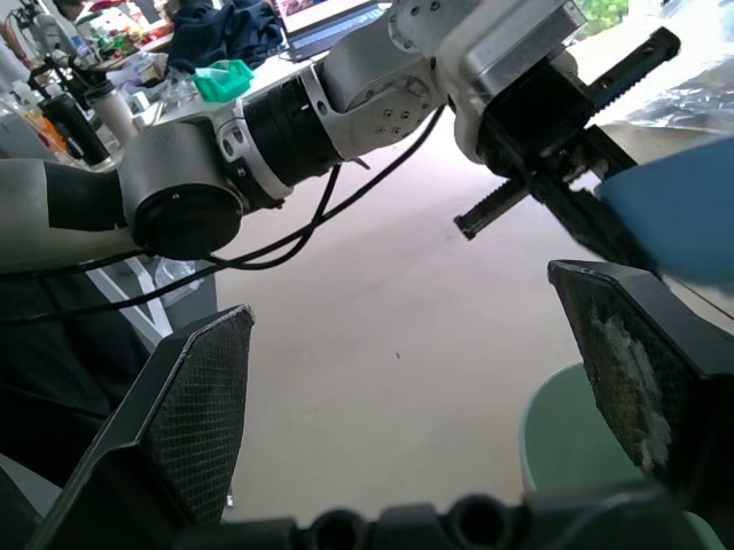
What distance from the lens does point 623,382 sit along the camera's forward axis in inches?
2.92

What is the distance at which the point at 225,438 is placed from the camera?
0.079 m

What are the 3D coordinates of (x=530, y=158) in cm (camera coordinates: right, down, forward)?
(6.8, -4.7, 18.0)

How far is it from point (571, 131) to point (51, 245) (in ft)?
0.950

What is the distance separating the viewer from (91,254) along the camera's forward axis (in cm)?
28.5

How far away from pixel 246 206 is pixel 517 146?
17.6 centimetres

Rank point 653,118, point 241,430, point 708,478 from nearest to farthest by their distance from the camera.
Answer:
point 708,478 → point 241,430 → point 653,118

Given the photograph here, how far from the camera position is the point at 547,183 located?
0.593ft

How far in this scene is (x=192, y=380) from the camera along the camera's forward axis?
0.072 m

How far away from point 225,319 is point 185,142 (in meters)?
0.209

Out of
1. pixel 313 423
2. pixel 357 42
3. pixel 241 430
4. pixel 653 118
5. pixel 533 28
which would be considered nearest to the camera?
pixel 241 430

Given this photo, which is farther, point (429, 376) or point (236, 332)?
point (429, 376)

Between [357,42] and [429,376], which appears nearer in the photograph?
[357,42]

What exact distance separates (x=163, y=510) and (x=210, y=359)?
0.080 feet

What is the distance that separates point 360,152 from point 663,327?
0.773ft

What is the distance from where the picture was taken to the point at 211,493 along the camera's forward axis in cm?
7.2

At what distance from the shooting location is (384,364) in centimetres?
35.2

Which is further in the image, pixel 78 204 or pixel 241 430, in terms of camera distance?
pixel 78 204

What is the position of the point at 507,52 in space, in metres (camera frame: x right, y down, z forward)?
(0.054, -0.083, 0.166)

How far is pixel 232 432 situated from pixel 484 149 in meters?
0.180

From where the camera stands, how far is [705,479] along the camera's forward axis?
2.38 inches

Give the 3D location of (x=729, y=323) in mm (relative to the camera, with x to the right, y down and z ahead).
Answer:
(236, 31, 286)

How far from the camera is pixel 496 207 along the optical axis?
0.213 m
